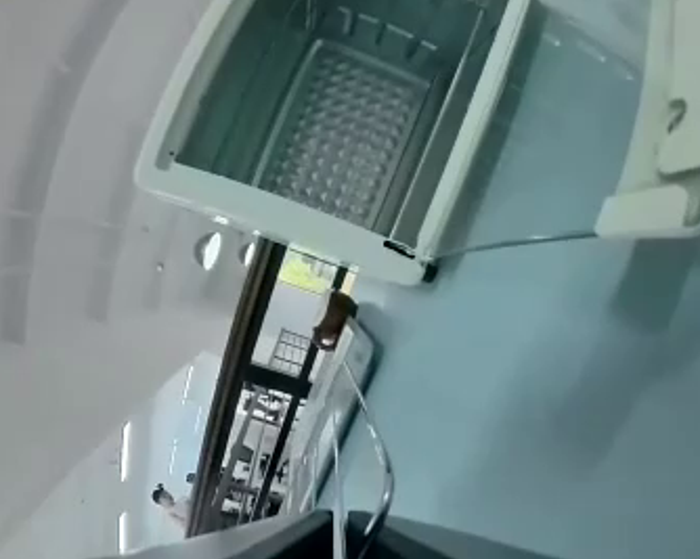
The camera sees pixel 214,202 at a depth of 24cm.
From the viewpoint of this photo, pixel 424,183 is 32cm away.
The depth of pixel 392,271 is 26cm.
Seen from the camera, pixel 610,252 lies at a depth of 12cm.
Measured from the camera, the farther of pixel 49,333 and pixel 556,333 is pixel 49,333.
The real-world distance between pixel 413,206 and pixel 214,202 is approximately 19cm.
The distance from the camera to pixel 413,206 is 32cm.
